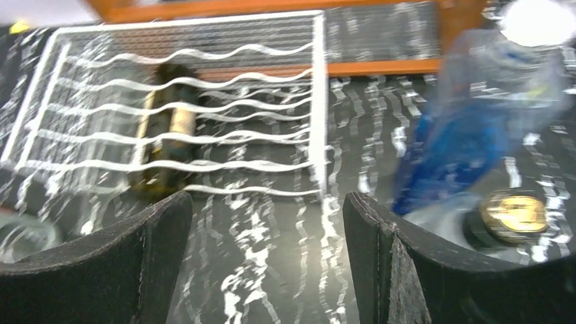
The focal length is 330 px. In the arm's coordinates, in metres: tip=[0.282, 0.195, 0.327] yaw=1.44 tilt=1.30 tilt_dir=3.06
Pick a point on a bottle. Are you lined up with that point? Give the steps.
Bottle: pixel (498, 99)
Going straight down, the gripper lands at: (318, 270)
Gap right in the picture ≈ 0.129 m
Gap up in the picture ≈ 0.066 m
Picture right, in the arm's axes = (cos(yaw), sin(yaw)) = (cos(1.44), sin(1.44)) = (0.130, 0.991)
Picture up, in the arm's axes = (-sin(yaw), cos(yaw)) = (-0.991, 0.130)
Move = gap right · picture right + gap up · picture up = 0.129 · (0.130, 0.991) + 0.066 · (-0.991, 0.130) = (-0.049, 0.136) m
Target = tip + move = (0.282, 0.195) + (-0.049, 0.136) = (0.233, 0.331) m
Length of the move = √((-0.049)² + 0.136²) = 0.145 m
Lined up (within 0.02 m)? 0.145 ≥ 0.02, so no
